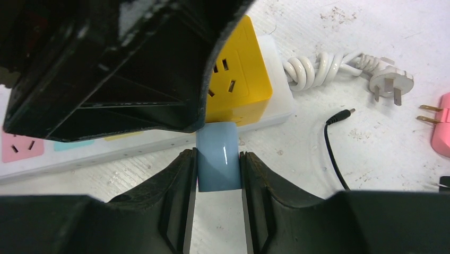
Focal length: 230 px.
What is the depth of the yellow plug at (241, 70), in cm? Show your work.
Real span ≈ 7.0 cm
Opposite edges: (236, 124), (247, 16)
Apparent span = √((247 - 236)² + (124 - 16)²) = 109 px
Depth = focal length × real span / apparent span = 230 × 7.0 / 109 = 14.8 cm
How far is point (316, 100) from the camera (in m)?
0.23
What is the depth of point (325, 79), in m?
0.22
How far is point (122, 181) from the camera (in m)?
0.21
